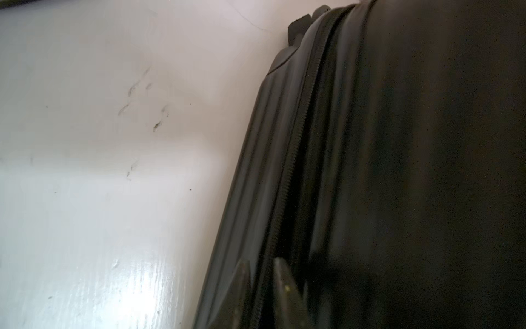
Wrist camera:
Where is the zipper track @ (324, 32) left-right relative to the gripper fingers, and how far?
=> Best guess: 40mm right.
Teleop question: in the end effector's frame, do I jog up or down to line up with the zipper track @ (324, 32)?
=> You'd move up.
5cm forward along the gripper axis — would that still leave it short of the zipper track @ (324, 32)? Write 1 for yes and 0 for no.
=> 1
